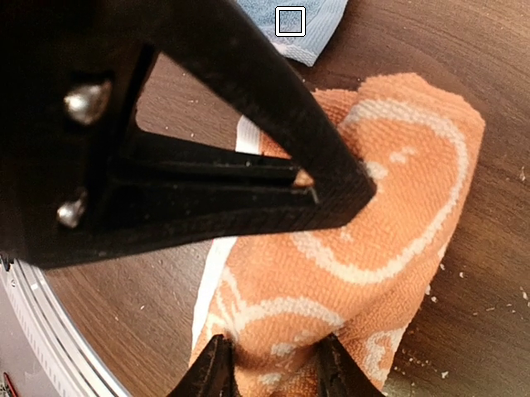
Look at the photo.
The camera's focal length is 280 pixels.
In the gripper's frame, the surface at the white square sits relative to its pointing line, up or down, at 0.122m up.
